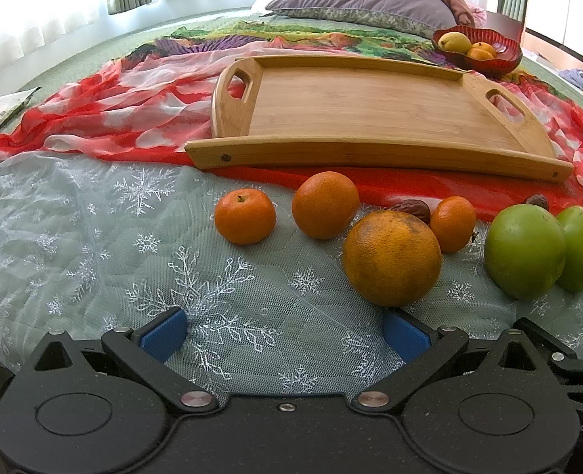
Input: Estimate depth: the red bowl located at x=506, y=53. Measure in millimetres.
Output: Approx. 443 mm.
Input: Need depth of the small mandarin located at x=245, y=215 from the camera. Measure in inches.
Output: Approx. 6.4 in.
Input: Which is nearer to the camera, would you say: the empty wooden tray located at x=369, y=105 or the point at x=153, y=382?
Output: The point at x=153, y=382.
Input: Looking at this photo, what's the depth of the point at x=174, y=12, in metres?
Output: Approx. 1.300 m.
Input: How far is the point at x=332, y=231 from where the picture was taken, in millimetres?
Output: Approx. 166 mm.
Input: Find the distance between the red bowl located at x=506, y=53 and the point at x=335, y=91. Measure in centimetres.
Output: Approx. 51.1 cm.
